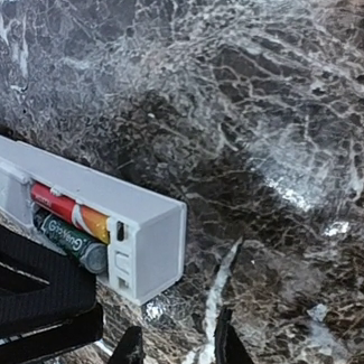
[request] Find the left/right offset of the dark green battery @ column 67, row 240 relative to the tips of the gripper. Use metres.
[reply] Left: 0.037 m.
[request] Estimate the vertical offset, in the gripper's own frame, from the end-effector axis to the white remote control @ column 122, row 214. Use metres.
[reply] Up: 0.024 m.
[request] Before grasping the white remote control @ column 122, row 214, does the gripper need to go left? Reply YES or NO.
[reply] YES.
[request] Along the tool's pointing axis, how far past the tip is the red battery @ column 60, row 204 (metres)?
[reply] 0.041 m.
